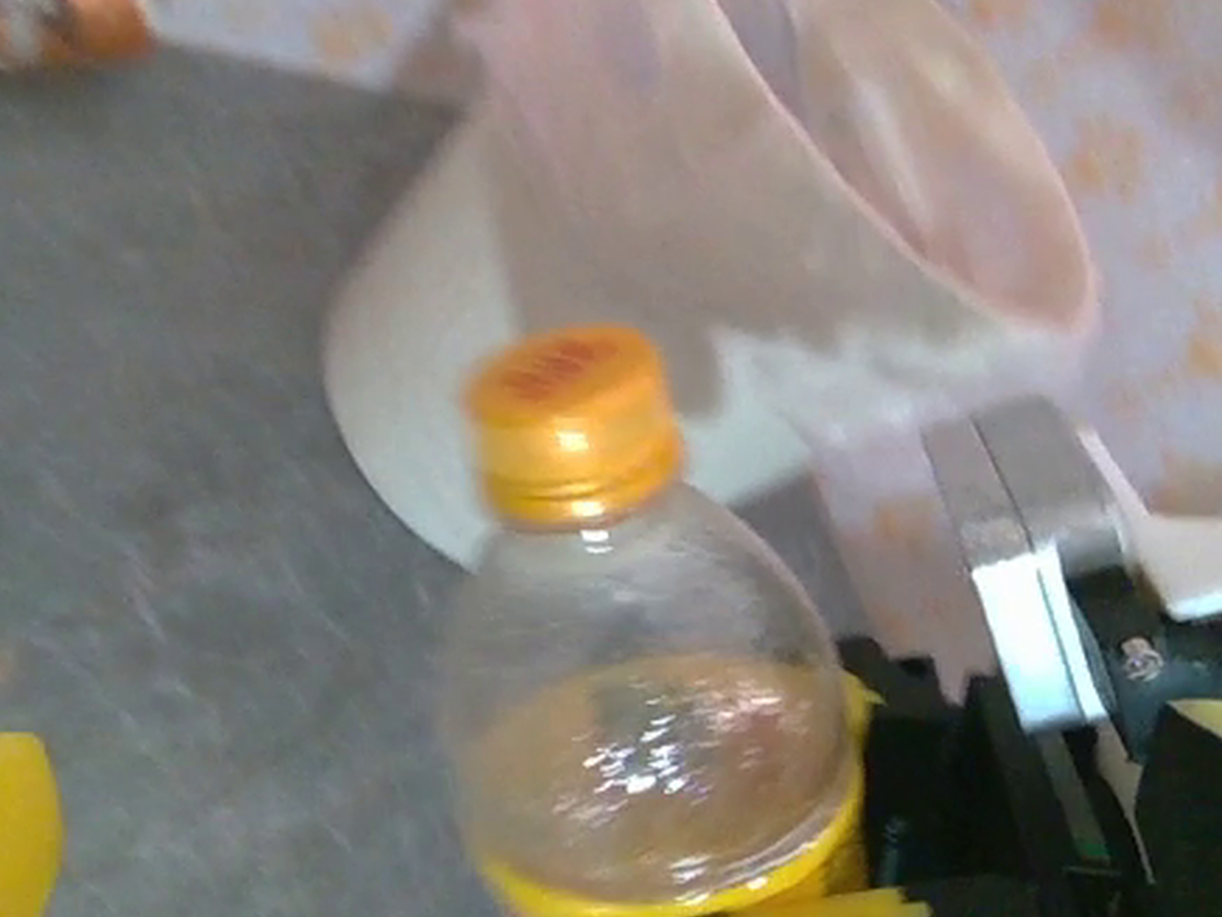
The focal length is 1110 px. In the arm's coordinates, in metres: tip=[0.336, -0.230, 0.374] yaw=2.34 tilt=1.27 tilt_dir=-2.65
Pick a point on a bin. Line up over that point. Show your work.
Bin: pixel (514, 279)
Where the gripper would land: below the picture
Error right in the picture ≈ 0.123 m
Error up in the picture ≈ 0.286 m
Picture right, in the arm's axes = (cos(yaw), sin(yaw)) = (cos(2.34), sin(2.34)) = (-0.696, 0.718)
Picture up, in the arm's axes = (-sin(yaw), cos(yaw)) = (-0.718, -0.696)
Move = error right · picture right + error up · picture up = 0.123 · (-0.696, 0.718) + 0.286 · (-0.718, -0.696) = (-0.291, -0.111) m
Target = tip + move = (0.336, -0.230) + (-0.291, -0.111) = (0.045, -0.341) m
Length of the move = √((-0.291)² + (-0.111)²) = 0.311 m
Lined up before moving (within 0.02 m)? 0.311 ≥ 0.02, so no
